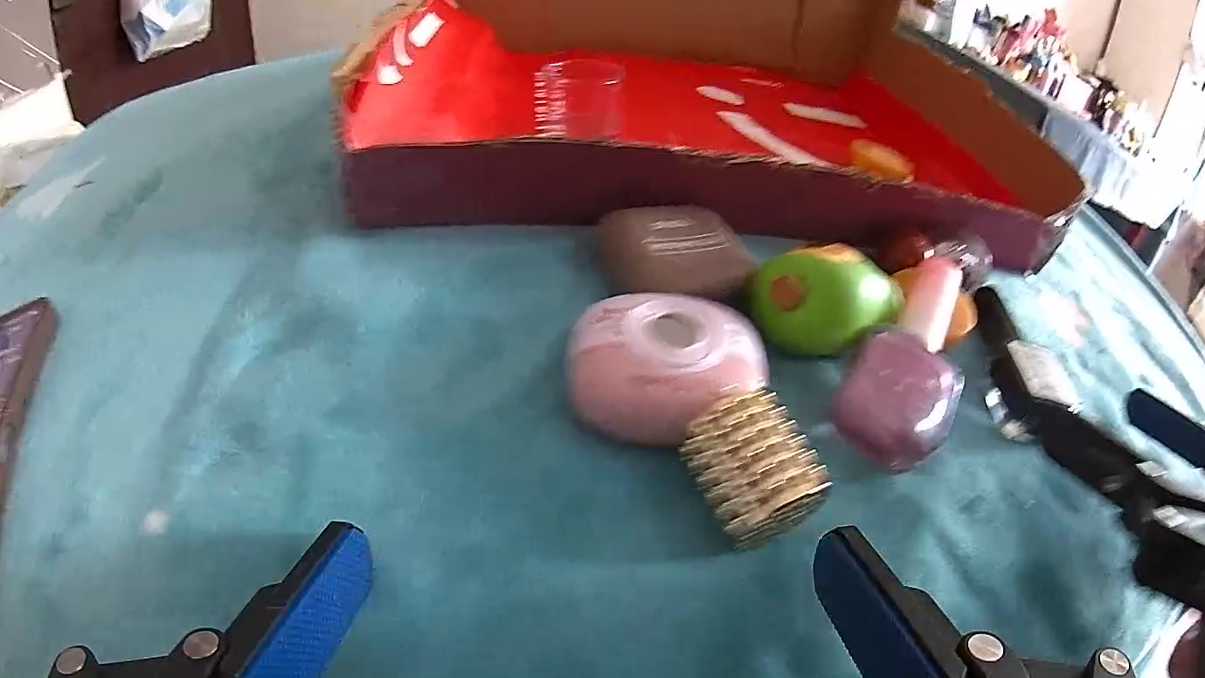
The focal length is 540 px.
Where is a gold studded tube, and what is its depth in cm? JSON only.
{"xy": [757, 470], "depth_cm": 11.3}
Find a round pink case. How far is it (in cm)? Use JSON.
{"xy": [665, 368], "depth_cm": 12.9}
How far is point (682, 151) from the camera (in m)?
0.17
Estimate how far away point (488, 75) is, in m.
0.29
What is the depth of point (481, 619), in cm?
10.5
